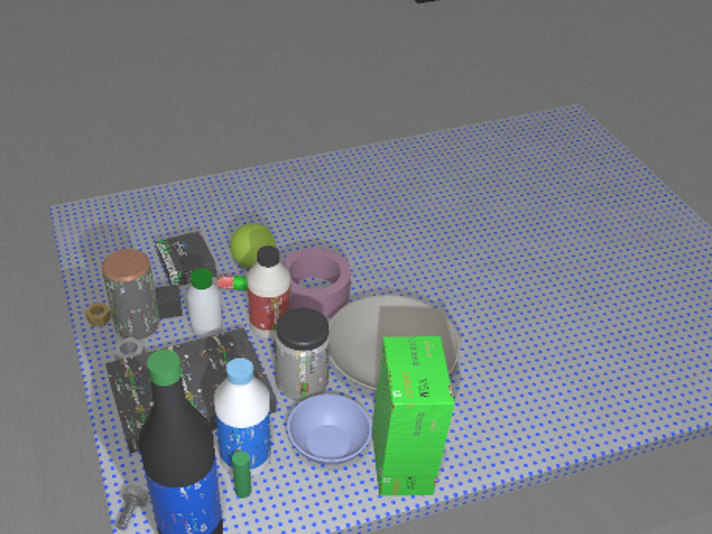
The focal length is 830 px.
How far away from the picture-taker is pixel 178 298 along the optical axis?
46.43 inches

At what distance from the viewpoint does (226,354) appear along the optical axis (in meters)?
1.11

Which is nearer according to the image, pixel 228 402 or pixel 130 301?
pixel 228 402

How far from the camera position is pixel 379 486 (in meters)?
0.99

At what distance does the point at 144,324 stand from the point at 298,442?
29.1 cm

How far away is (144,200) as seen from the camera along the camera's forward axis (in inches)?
55.16

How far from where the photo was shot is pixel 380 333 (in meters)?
1.19

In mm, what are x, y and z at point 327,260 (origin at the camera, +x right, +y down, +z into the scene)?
(-43, -9, 1247)

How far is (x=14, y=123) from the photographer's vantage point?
8.755 feet

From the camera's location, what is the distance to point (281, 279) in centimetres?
111.9

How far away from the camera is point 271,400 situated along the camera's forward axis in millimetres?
1058

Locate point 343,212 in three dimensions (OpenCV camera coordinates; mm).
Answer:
(-22, -91, 1402)

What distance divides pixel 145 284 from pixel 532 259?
60.6 cm

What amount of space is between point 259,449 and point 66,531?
830 millimetres

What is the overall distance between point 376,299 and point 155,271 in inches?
13.83
